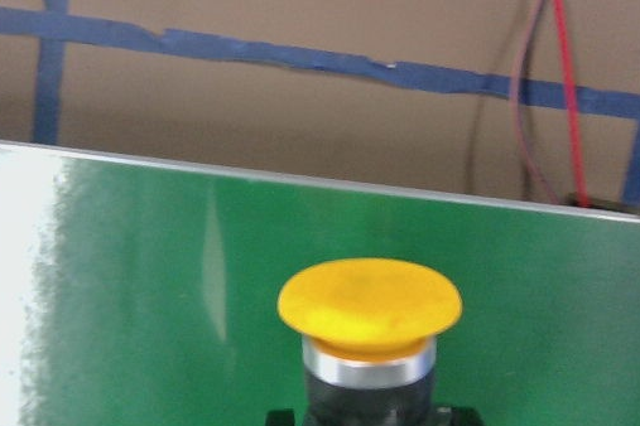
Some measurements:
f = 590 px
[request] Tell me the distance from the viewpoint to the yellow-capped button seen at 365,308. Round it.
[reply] 5 inches.
